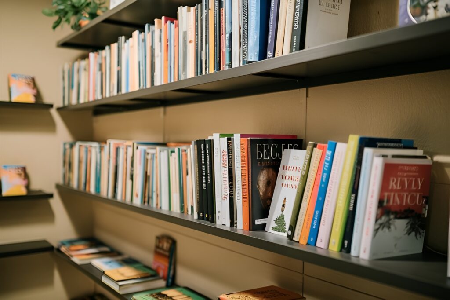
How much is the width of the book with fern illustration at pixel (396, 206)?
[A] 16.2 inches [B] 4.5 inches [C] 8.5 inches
B
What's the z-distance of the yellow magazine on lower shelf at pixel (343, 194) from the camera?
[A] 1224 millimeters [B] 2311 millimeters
A
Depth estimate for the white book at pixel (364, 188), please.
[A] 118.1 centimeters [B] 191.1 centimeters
A
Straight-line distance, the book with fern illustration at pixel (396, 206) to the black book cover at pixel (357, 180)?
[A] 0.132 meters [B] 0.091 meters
B
